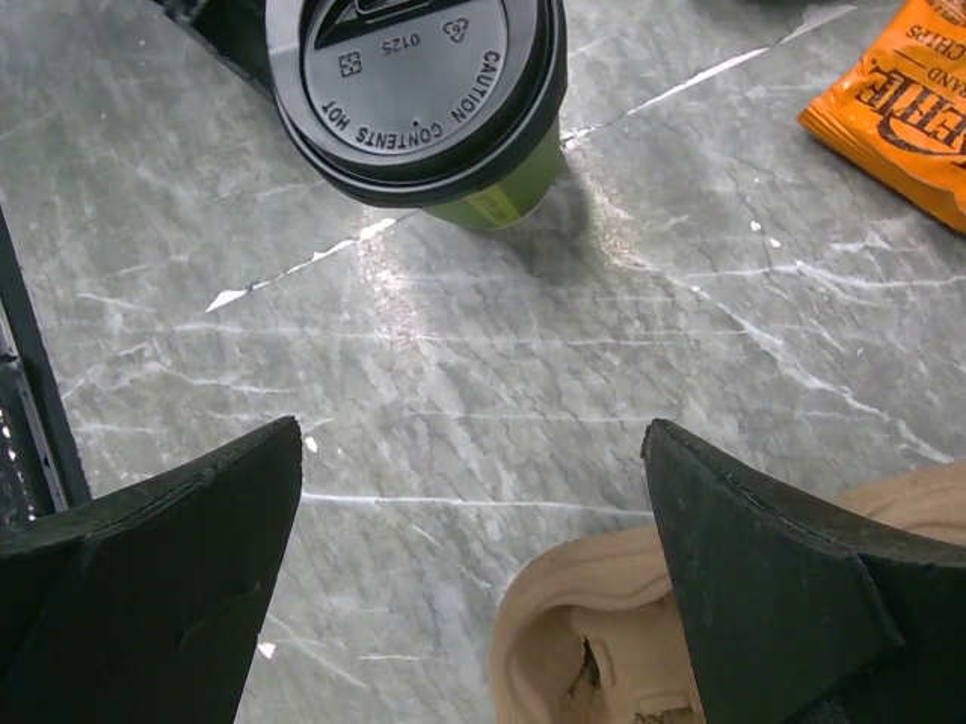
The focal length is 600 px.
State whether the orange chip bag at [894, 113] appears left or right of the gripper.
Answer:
Right.
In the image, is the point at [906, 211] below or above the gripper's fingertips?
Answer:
Above.
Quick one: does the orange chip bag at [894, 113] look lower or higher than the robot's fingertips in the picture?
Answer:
Higher.
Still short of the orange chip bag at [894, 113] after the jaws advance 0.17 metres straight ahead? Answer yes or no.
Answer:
No.
